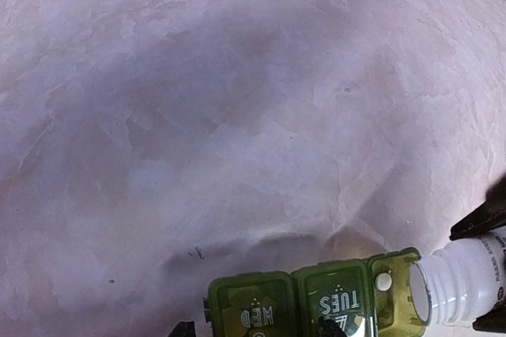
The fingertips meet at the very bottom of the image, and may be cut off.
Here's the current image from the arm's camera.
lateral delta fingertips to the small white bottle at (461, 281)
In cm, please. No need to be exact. Roughly 7 cm to the right for the small white bottle at (461, 281).
